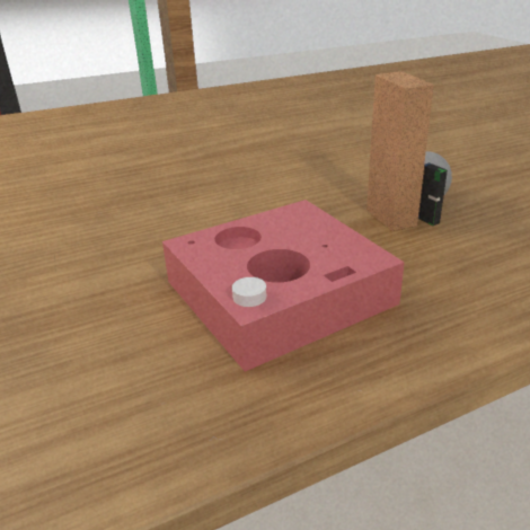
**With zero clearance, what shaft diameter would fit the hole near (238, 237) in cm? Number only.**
4.0

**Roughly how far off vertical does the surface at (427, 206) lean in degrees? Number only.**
0

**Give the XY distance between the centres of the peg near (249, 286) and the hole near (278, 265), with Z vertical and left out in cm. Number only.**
4.8

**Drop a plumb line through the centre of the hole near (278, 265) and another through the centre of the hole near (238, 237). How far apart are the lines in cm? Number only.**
5.7

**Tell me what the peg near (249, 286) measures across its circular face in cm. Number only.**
2.4

